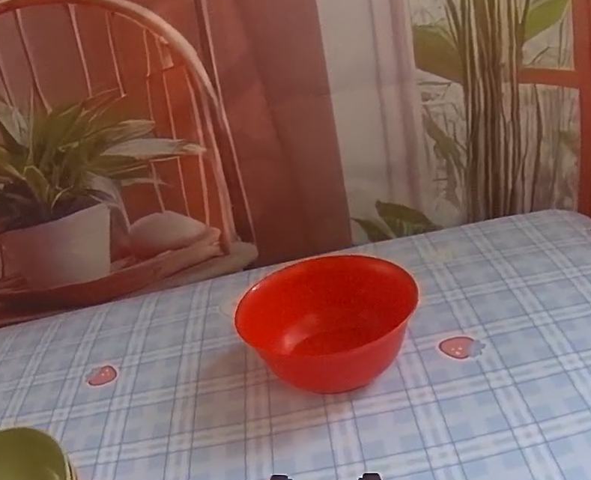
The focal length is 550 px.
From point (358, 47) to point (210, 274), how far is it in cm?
31.5

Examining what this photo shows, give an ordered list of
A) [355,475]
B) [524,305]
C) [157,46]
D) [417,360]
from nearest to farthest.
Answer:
[355,475] < [417,360] < [524,305] < [157,46]

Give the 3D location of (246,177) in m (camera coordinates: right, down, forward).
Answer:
(-0.055, -0.072, 0.630)

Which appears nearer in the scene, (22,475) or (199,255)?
(22,475)

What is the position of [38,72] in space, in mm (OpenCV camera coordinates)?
(-270, -189, 536)

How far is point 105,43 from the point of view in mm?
534

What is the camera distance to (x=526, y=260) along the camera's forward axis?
18.20 inches

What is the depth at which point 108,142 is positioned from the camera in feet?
1.91

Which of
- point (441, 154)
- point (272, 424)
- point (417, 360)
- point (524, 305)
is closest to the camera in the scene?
point (272, 424)

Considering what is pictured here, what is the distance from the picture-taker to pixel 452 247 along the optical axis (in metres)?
0.51

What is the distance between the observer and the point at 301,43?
0.56m

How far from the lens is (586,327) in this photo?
0.37 meters

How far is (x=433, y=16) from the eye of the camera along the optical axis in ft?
1.84

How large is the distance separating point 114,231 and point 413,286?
0.39m

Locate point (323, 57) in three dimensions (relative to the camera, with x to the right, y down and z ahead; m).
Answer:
(0.027, -0.195, 0.574)

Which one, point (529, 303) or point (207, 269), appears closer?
point (529, 303)

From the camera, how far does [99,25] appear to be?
52.4cm

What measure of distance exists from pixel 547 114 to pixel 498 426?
0.44m

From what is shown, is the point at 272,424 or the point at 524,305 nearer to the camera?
the point at 272,424

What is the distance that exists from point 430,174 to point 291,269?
298 millimetres

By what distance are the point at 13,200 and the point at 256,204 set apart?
28.6 centimetres

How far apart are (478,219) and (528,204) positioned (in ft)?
0.22

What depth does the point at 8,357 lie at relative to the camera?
483mm
